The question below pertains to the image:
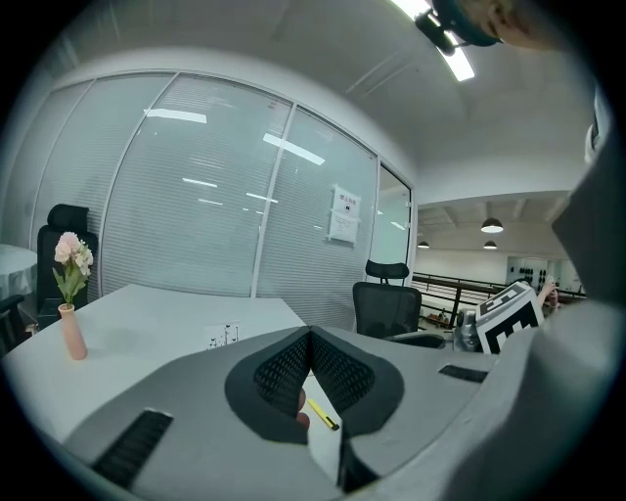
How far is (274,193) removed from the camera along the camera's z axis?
993 mm

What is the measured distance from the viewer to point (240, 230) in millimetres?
889

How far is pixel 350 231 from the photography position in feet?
4.42

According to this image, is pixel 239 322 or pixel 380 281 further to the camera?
pixel 380 281

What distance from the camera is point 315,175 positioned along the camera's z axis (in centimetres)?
114.8

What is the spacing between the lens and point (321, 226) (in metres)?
1.19

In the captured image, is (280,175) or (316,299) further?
(316,299)

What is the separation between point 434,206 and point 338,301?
2.24 meters

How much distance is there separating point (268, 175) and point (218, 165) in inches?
13.59

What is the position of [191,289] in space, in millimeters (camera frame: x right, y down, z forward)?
(-760, 244, 742)

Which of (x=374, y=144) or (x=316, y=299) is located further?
(x=374, y=144)

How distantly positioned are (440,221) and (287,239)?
6147 millimetres

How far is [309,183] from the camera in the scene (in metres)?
1.12

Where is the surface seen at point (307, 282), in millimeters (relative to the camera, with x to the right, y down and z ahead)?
(-51, 258, 1151)

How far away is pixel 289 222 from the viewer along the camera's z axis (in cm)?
105.8

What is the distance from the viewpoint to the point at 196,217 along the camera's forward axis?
0.75 metres

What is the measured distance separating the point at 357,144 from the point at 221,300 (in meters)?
1.89
